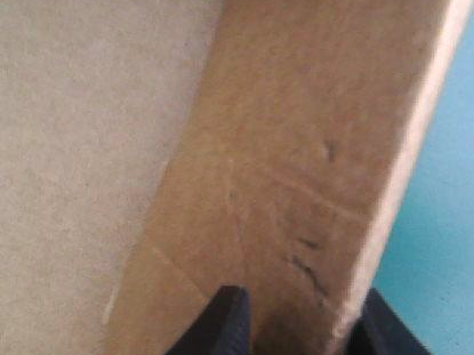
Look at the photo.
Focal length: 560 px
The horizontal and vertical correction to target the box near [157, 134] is 51 millimetres to the left and 16 millimetres up.
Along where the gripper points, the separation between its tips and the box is 96 millimetres.
